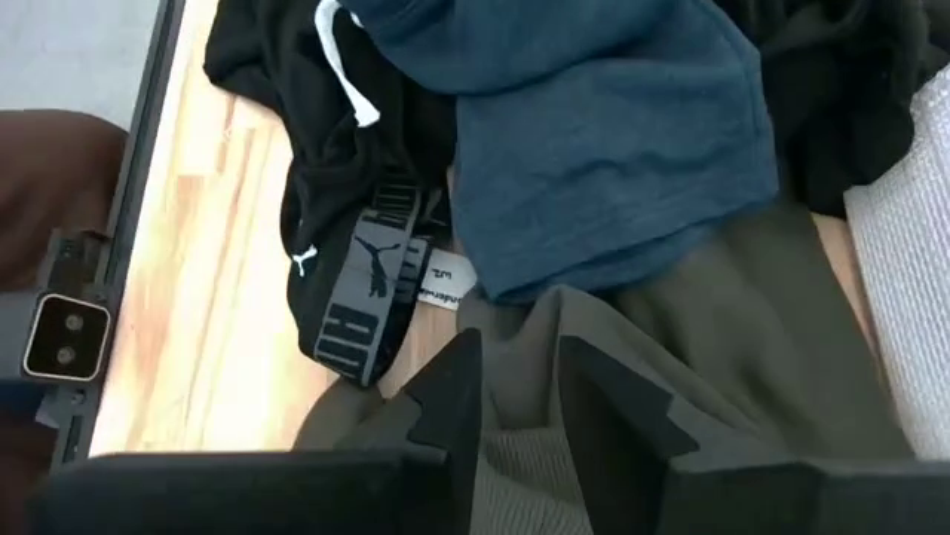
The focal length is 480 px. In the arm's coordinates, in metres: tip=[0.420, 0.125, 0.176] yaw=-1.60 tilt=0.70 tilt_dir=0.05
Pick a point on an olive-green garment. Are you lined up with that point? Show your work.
Olive-green garment: pixel (713, 357)
Where the gripper would land if it went straight down: (515, 396)
Offset right in the picture ≈ 0.100 m
Offset up in the picture ≈ 0.022 m
Picture right, in the arm's axes = (cos(yaw), sin(yaw)) = (cos(-1.60), sin(-1.60)) = (-0.029, -1.000)
Picture up, in the arm's axes = (-sin(yaw), cos(yaw)) = (1.000, -0.029)
Move = offset right * picture right + offset up * picture up = 0.100 * (-0.029, -1.000) + 0.022 * (1.000, -0.029) = (0.019, -0.101) m
Target = tip + move = (0.420, 0.125) + (0.019, -0.101) = (0.439, 0.024) m
Length of the move = sqrt(0.019^2 + (-0.101)^2) = 0.103 m
Lined up (within 0.02 m)? 0.103 >= 0.02, so no
